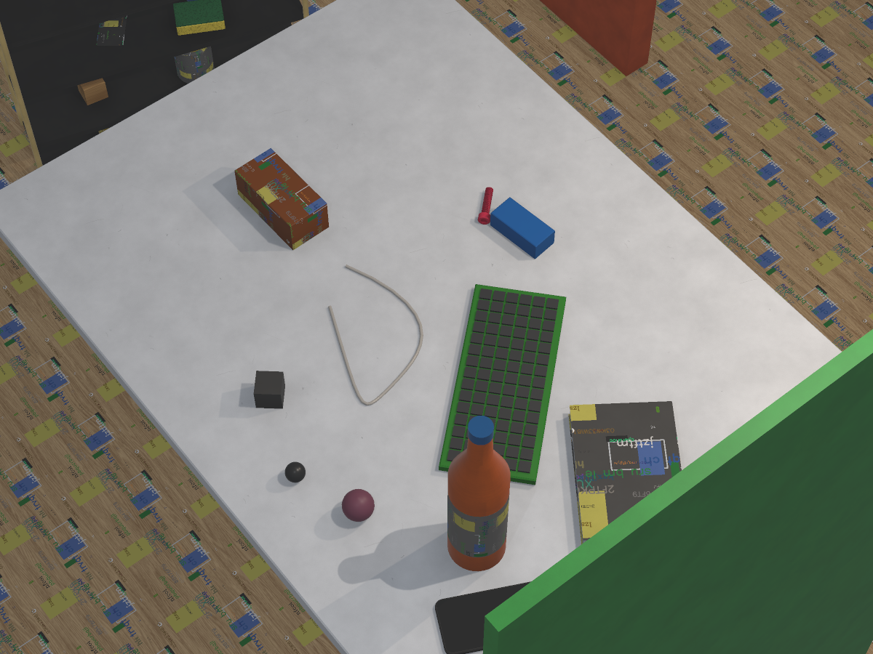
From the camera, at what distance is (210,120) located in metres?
2.694

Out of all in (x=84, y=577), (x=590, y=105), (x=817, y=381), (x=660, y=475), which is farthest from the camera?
(x=590, y=105)

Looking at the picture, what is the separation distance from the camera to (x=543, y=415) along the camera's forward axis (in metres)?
2.384

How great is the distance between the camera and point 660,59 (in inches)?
154.18

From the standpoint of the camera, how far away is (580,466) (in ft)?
7.639

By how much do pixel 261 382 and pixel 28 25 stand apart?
1287 millimetres

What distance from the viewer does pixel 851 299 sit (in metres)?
3.555

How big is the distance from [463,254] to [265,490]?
1.537ft

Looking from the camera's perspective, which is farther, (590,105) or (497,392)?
(590,105)

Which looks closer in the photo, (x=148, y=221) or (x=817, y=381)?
(x=817, y=381)

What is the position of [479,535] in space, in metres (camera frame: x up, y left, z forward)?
(-0.259, -0.053, 2.188)

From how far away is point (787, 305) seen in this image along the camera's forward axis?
250.0cm

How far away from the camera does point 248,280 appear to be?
2.526m

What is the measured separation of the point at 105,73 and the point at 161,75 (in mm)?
207

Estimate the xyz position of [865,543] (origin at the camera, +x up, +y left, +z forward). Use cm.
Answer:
(-28.8, -56.9, 234.3)

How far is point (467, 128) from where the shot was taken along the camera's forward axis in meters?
2.683

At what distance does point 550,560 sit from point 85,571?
1237 millimetres
